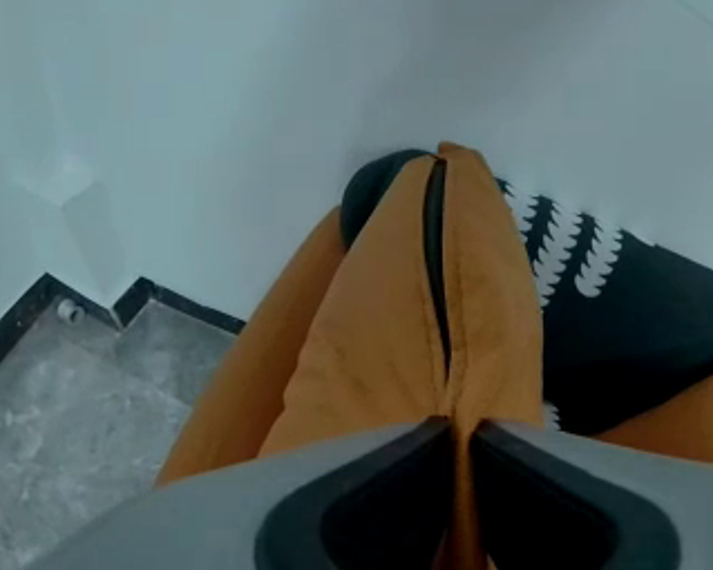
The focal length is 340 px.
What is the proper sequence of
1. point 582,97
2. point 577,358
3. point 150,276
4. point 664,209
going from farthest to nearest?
point 150,276
point 577,358
point 664,209
point 582,97

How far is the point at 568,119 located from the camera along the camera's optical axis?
12.27 inches

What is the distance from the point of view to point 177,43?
1.295ft

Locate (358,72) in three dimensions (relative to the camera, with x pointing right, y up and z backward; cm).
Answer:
(-0.9, 24.8, -36.1)

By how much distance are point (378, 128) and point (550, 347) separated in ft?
1.282

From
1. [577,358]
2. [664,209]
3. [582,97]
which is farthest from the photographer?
[577,358]

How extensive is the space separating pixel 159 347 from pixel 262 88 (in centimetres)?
68.5

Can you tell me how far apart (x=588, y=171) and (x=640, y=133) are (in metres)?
0.082

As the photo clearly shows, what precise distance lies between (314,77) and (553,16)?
0.937 feet

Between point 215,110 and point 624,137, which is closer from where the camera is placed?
point 624,137

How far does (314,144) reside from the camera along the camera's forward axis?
44.3cm

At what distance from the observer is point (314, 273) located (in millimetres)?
381

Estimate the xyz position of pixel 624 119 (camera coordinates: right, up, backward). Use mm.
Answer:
(304, 196, -283)

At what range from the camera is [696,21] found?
0.175 meters

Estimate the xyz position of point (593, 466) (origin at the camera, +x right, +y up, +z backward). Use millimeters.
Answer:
(53, -46, -63)

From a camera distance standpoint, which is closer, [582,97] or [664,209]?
[582,97]

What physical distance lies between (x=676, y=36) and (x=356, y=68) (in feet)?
1.226

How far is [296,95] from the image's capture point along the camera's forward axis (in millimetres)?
403

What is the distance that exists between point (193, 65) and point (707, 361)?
36.28 inches

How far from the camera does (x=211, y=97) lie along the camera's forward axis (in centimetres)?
43.9

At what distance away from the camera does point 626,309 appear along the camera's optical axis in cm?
37.5

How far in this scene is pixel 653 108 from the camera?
0.259m

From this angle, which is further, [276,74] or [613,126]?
[276,74]
